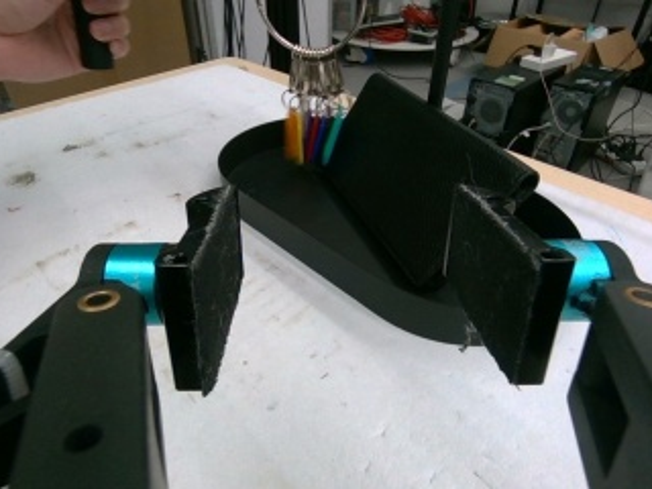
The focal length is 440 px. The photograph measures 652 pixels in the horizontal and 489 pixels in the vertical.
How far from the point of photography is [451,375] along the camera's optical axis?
23.9 cm

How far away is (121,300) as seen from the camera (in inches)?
2.78

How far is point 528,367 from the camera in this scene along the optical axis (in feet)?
0.27

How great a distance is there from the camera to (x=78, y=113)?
0.53m

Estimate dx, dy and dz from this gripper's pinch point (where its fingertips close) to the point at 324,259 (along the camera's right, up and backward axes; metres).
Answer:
(-0.005, -0.004, -0.175)

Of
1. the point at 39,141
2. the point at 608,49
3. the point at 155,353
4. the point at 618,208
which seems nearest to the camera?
the point at 155,353

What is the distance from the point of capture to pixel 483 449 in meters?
0.21

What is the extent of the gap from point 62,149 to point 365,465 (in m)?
0.44

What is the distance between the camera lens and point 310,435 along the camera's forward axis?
21.2 centimetres

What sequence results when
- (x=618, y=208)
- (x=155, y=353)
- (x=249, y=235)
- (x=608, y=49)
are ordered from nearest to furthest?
(x=155, y=353) → (x=249, y=235) → (x=618, y=208) → (x=608, y=49)

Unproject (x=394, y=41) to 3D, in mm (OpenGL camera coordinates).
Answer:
(428, 1278, -2797)

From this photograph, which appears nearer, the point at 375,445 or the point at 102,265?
the point at 102,265

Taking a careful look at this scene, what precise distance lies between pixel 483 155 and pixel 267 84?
415 mm

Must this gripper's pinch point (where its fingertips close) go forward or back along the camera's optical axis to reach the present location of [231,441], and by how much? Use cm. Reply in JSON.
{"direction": "forward", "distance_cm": 9.6}

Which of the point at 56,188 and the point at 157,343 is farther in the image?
the point at 56,188

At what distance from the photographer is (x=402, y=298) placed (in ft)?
0.82

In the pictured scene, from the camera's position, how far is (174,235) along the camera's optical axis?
33.6 cm

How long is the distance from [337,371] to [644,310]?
18.7 cm

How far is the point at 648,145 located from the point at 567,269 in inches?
82.97

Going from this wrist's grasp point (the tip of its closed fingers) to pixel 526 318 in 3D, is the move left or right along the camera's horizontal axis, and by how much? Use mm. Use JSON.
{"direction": "right", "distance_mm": 30}

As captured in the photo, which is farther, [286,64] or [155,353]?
[286,64]

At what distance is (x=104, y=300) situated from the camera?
0.07 meters

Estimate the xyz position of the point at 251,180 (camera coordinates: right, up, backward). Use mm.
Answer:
(-67, 58, -397)

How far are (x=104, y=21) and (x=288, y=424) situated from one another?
11.19 inches

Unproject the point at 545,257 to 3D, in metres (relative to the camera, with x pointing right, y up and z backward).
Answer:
(0.036, -0.002, -0.074)

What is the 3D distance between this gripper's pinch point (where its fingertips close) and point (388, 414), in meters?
0.14

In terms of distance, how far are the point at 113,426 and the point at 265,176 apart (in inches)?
14.41
